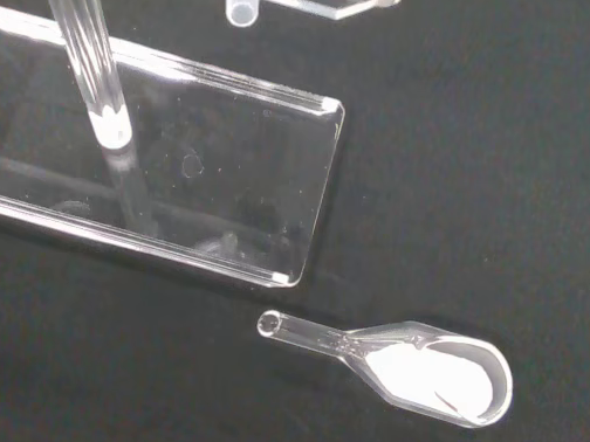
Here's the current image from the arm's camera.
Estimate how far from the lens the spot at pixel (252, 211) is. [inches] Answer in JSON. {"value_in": 12.7}
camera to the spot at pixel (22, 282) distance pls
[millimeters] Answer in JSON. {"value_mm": 301}
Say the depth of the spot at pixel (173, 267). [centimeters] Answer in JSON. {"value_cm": 31.1}
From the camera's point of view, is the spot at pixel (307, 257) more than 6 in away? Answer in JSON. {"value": true}
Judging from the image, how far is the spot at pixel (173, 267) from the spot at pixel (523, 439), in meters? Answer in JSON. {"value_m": 0.165}
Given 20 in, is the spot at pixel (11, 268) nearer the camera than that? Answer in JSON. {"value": true}
